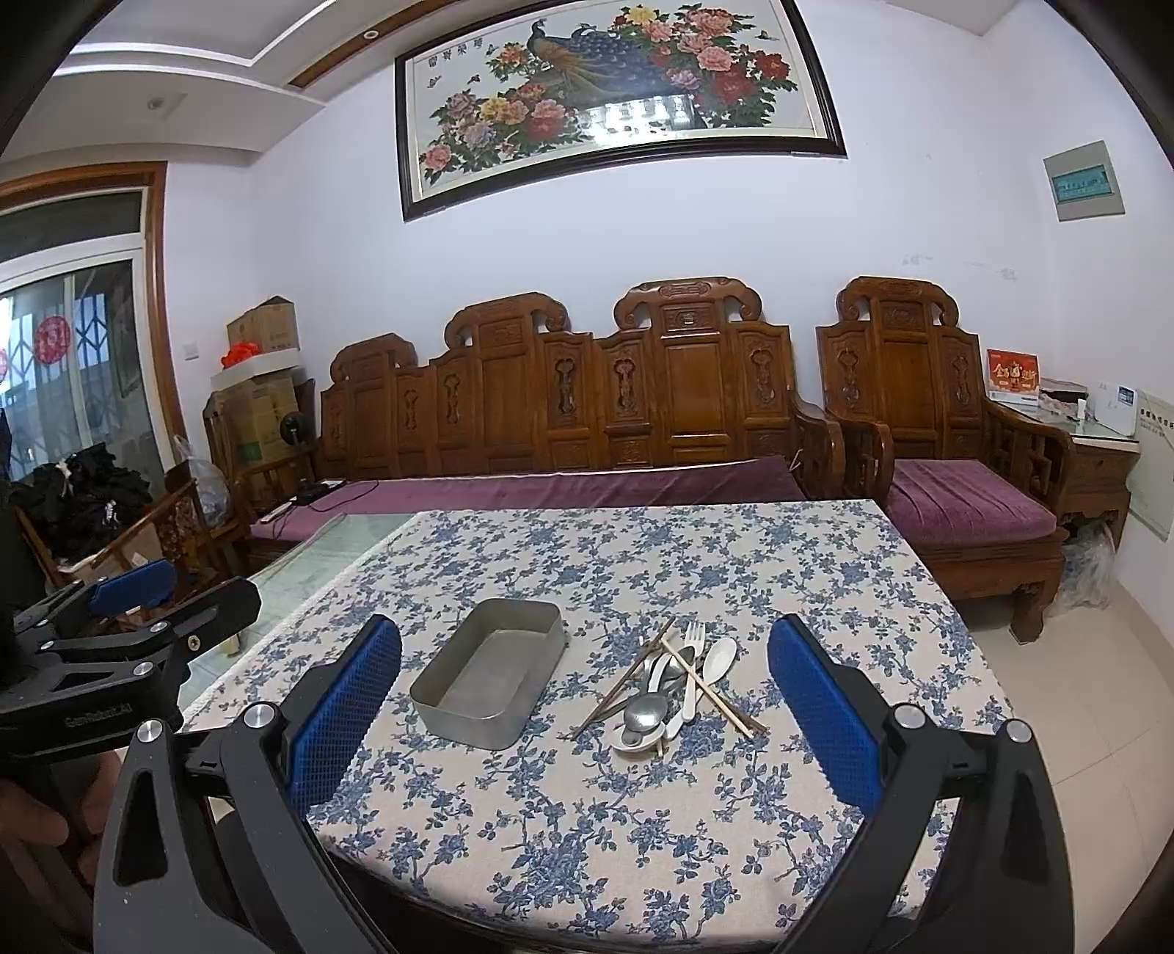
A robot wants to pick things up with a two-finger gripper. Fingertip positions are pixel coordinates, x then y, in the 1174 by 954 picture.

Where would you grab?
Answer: [[618, 677], [670, 693]]

